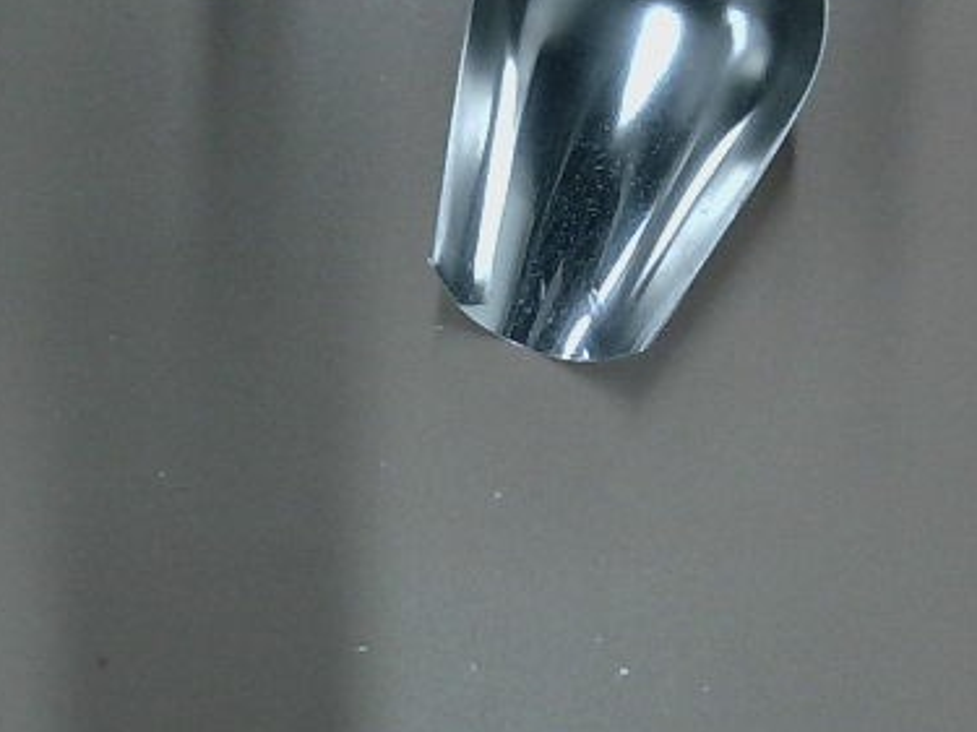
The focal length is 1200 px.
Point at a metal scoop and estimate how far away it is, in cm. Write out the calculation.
Pixel: (629, 121)
Opposite edges: (469, 17), (811, 90)
Apparent size = √((811 − 469)² + (90 − 17)²) = 350 px
Real size ≈ 10.0 cm
Depth = focal length × real size ÷ apparent size = 1200 × 10.0 ÷ 350 = 34.3 cm
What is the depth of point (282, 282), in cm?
37.2
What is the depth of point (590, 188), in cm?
35.1
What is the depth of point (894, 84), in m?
0.378
